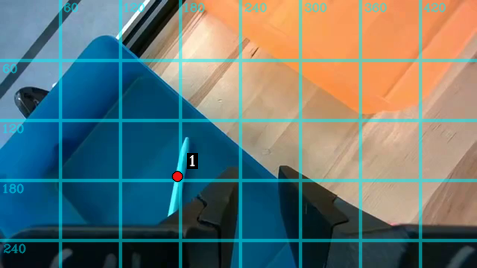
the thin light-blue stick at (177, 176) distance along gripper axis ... 11.7 cm
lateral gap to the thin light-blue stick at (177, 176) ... 7.3 cm left
